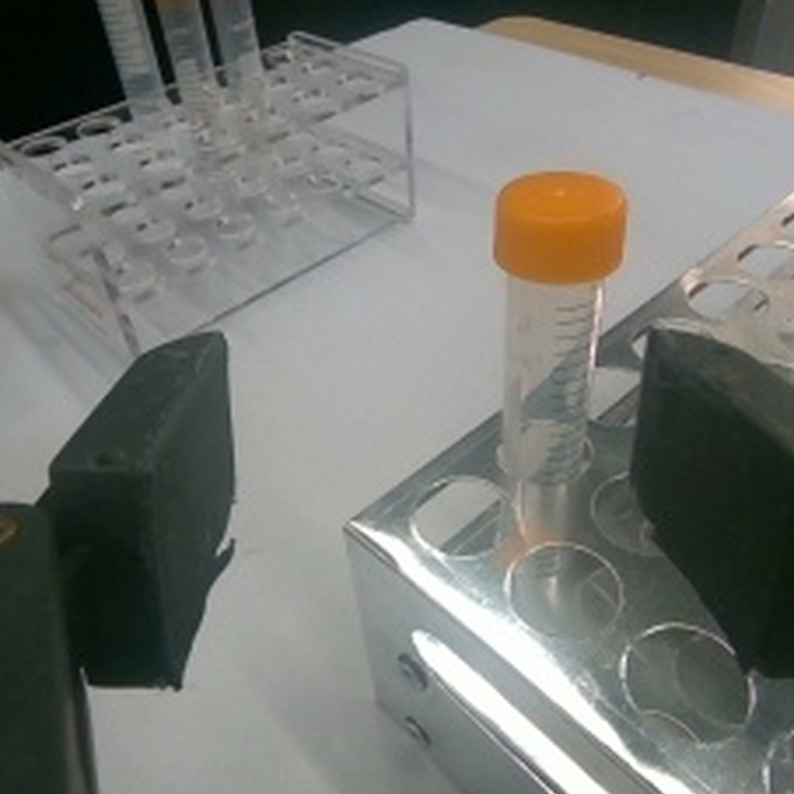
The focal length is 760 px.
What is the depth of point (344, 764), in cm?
18.3
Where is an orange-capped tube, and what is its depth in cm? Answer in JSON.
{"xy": [557, 211], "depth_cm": 11.8}
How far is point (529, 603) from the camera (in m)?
0.130
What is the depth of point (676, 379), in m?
0.093
